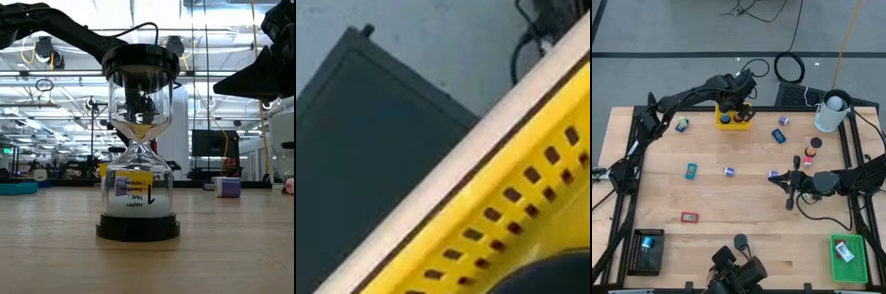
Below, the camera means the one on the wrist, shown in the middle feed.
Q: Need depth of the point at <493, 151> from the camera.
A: 181 millimeters
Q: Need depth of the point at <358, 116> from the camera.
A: 580 millimeters
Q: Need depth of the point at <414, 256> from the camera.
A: 136 millimeters
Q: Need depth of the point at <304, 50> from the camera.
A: 1125 millimeters
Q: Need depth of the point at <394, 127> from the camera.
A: 570 millimeters
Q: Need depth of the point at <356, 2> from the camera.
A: 1115 millimeters
